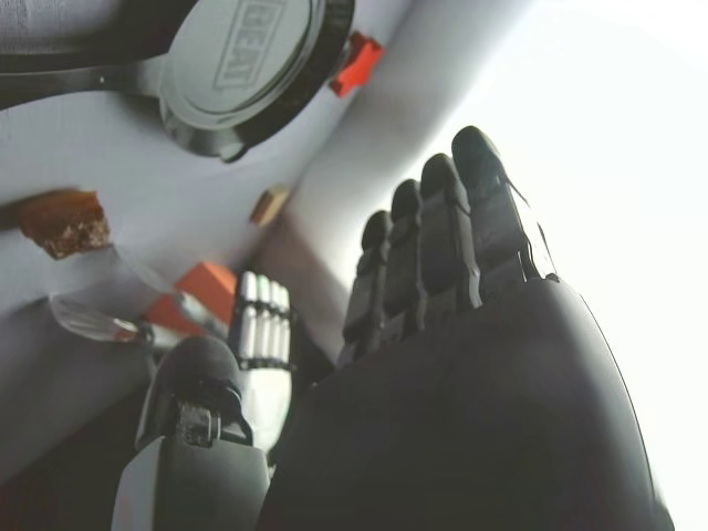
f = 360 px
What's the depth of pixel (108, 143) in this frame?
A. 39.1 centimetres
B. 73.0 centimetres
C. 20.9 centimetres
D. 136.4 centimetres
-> C
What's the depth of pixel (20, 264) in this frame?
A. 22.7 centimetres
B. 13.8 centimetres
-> A
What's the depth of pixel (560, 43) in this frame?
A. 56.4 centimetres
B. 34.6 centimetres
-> B
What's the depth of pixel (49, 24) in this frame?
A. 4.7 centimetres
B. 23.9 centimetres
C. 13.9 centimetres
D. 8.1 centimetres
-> C
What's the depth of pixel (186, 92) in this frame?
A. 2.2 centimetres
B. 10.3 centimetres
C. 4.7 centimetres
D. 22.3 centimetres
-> D
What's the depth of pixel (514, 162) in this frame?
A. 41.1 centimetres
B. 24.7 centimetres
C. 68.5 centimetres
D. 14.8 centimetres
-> A
